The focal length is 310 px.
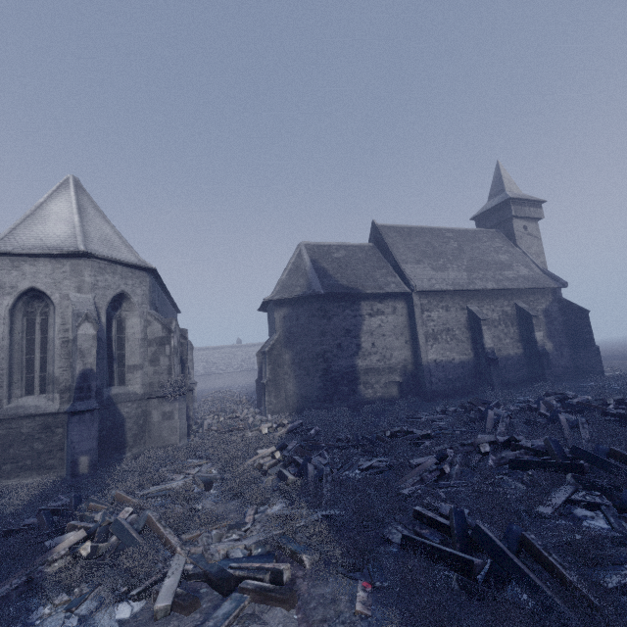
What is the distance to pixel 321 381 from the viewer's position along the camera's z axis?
18.3 meters

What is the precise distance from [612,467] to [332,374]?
42.9 feet

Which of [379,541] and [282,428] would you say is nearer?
[379,541]

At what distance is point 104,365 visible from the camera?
11.1m

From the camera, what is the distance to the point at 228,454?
9711 mm

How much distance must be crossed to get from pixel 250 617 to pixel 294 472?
4.23 m

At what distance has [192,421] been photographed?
1527 centimetres

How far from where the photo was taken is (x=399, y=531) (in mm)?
5230

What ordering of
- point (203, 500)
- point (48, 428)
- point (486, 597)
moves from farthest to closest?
1. point (48, 428)
2. point (203, 500)
3. point (486, 597)

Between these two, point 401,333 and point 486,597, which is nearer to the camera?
point 486,597

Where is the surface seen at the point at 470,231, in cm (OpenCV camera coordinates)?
(1362, -709, 2716)

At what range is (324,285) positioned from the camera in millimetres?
19125

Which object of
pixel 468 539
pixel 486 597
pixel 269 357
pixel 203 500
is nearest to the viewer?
pixel 486 597

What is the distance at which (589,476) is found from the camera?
6.36 meters

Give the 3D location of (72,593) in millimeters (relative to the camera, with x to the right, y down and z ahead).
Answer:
(-3445, 3990, 4473)

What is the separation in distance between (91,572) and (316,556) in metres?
3.48

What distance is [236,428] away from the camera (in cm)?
1410

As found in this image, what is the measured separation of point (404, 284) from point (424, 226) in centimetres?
815

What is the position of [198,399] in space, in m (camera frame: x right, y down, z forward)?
(-14.31, 10.66, 38.97)

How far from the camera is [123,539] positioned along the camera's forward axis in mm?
5340

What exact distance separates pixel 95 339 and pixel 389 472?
9.63 meters

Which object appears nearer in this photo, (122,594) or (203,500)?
(122,594)

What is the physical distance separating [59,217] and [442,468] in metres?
15.4
